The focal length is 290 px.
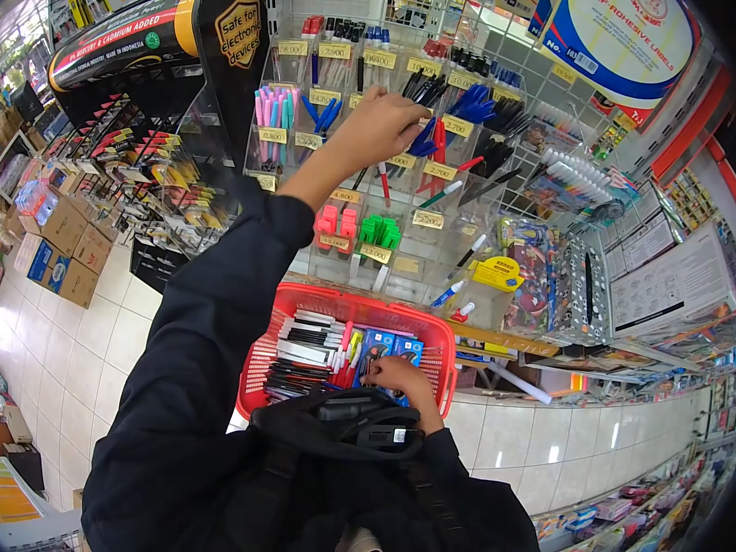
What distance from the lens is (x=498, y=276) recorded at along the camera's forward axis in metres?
0.515

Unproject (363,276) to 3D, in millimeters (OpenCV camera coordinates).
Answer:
(-9, 0, 589)

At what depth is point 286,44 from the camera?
0.340 m

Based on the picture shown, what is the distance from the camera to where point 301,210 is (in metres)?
0.294

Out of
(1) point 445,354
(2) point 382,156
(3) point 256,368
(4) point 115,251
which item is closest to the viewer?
(2) point 382,156

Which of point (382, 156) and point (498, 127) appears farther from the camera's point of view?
point (498, 127)

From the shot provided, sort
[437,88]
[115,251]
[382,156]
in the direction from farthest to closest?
1. [115,251]
2. [437,88]
3. [382,156]

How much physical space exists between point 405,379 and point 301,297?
31.6 cm

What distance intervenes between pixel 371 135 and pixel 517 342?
52.7 cm

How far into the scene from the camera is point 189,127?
0.423m

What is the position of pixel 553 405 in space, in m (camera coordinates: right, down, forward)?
(1.173, 0.793, 1.352)

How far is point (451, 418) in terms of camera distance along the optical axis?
1.385 metres

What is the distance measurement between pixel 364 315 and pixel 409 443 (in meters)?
0.356

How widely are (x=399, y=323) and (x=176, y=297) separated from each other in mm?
510

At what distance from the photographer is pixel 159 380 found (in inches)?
6.92

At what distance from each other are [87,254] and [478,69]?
219.2cm

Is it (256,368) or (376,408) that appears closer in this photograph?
(376,408)

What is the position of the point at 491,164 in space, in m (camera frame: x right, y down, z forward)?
(0.207, -0.183, 0.413)

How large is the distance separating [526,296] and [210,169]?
0.694 m

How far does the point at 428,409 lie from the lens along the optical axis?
0.451 m

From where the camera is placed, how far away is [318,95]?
0.386 metres

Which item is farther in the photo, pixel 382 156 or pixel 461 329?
pixel 461 329

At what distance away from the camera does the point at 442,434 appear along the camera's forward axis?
0.441 meters
